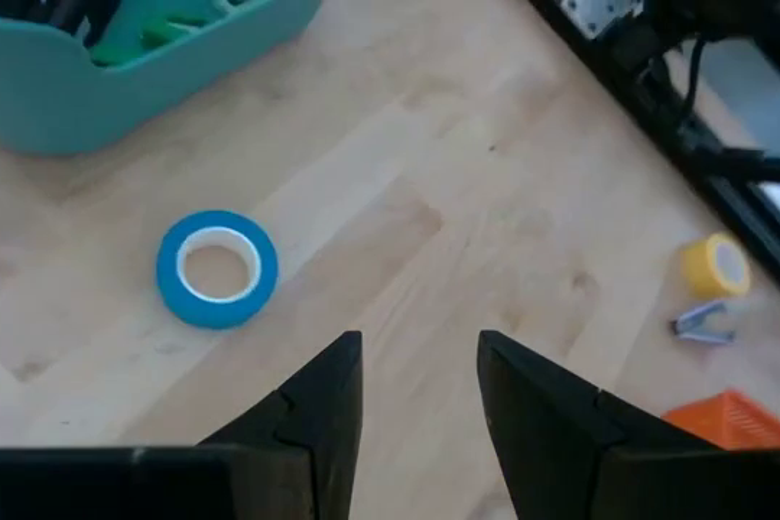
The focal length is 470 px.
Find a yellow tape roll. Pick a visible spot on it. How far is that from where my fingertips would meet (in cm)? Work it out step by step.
Where the fingertips would meet: pixel (418, 346), depth ~ 11.0 cm
Yellow tape roll: pixel (715, 267), depth ~ 43.4 cm
Ahead = object depth - fingertip depth = 43.4 - 11.0 = 32.4 cm
Right of the fingertips ~ 30.9 cm
Down from the fingertips ~ -1.6 cm
Distance = sqrt(ahead**2 + right**2 + down**2) = sqrt(32.4**2 + 30.9**2 + (-1.6)**2) = 44.8 cm
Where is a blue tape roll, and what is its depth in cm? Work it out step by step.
Pixel: (208, 228)
Opposite edges: (156, 270), (278, 270)
Apparent size = 278 - 156 = 122 px
Actual size ~ 6.1 cm
Distance = focal length * actual size / apparent size = 470 * 6.1 / 122 = 23.5 cm
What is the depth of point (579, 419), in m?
0.065
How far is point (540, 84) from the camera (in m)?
0.450
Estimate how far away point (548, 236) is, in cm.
38.9
